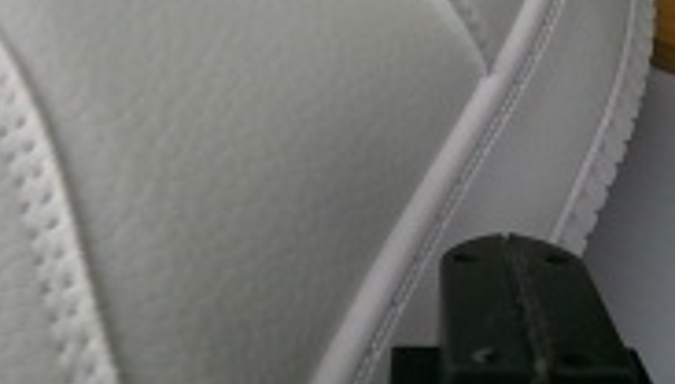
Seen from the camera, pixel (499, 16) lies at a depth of 16.1 cm.
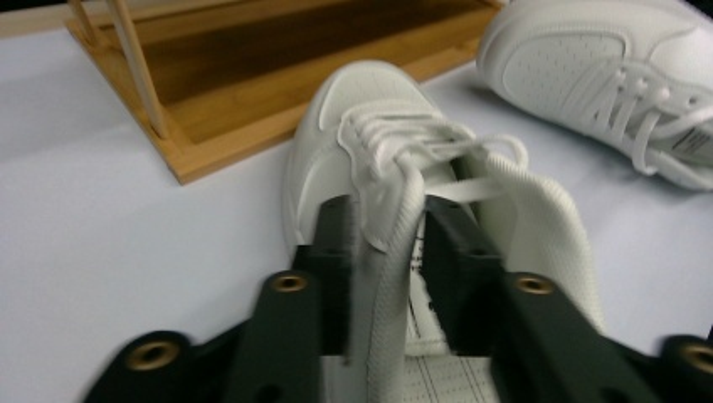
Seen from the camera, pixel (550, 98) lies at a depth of 28.7 cm.
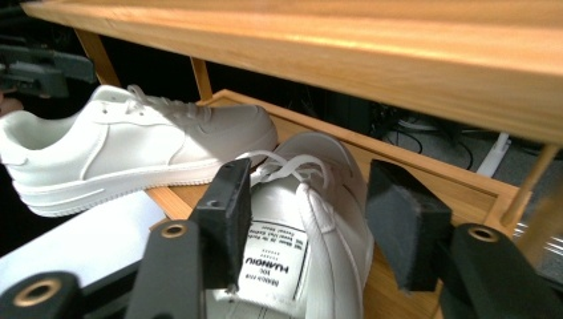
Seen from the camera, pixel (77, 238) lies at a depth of 53.1 cm.
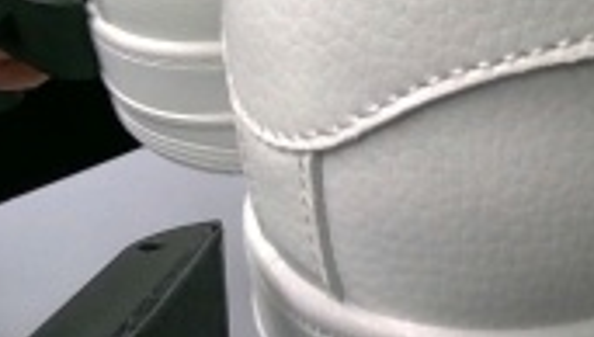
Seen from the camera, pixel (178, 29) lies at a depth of 18.1 cm.
